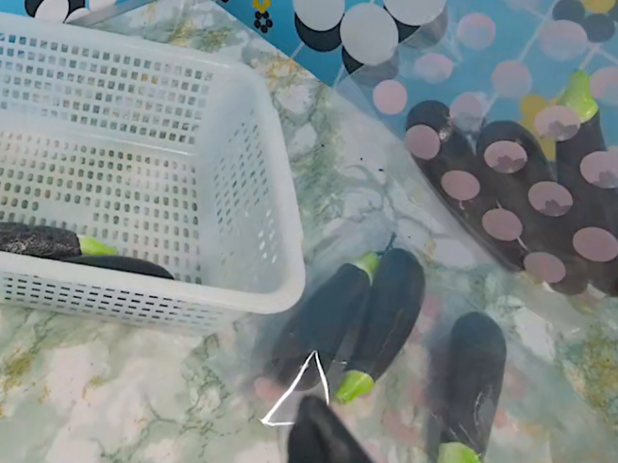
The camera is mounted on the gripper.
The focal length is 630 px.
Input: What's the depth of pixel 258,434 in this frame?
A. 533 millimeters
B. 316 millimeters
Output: A. 533 millimeters
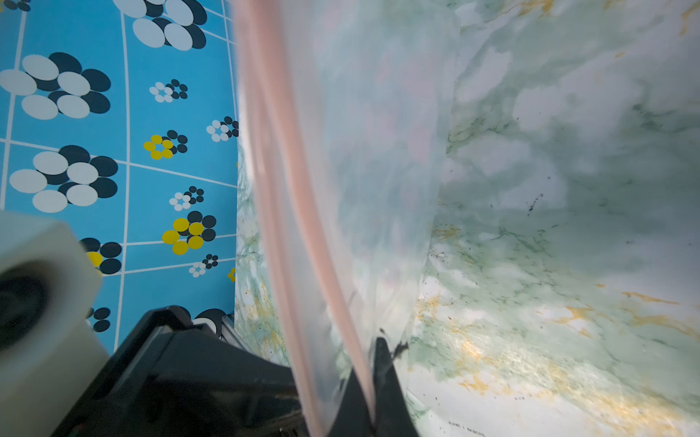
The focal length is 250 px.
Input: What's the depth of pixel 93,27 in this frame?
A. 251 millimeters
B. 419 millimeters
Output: B. 419 millimeters
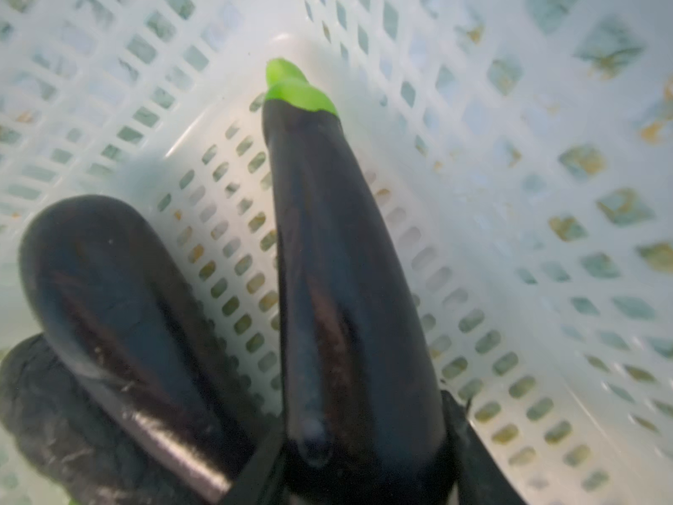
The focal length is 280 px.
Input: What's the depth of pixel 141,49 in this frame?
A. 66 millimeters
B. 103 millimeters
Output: B. 103 millimeters
